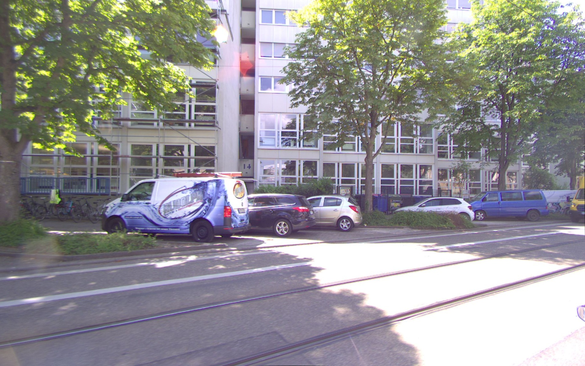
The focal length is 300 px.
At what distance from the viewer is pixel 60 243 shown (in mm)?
7093

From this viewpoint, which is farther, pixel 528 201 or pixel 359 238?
pixel 528 201

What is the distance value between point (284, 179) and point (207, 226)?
650 inches

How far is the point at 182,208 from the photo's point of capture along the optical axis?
8968 mm

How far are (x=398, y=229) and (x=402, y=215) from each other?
204cm

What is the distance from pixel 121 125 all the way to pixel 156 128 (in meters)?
1.99

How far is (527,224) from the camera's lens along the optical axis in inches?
585

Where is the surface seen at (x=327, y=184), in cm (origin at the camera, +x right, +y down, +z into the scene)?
(220, -7, 2020)

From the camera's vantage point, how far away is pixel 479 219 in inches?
692

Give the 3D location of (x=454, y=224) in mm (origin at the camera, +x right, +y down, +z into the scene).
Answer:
(7279, 1698, 13667)

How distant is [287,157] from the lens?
992 inches

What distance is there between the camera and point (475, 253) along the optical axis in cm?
740

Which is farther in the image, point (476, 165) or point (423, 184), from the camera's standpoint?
point (476, 165)

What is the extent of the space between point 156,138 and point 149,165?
160cm

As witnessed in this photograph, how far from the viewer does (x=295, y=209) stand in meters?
10.6

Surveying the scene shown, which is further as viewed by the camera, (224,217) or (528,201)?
(528,201)

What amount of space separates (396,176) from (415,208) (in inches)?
543

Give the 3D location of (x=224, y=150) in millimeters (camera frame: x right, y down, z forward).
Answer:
(-4494, -2127, 19095)

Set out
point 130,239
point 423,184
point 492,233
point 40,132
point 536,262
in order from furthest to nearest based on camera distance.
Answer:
point 423,184, point 492,233, point 40,132, point 130,239, point 536,262

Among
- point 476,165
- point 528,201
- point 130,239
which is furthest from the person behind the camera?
point 476,165

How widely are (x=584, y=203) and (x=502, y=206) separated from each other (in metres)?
4.02

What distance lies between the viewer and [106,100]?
12352 mm

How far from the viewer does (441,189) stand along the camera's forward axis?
86.8ft
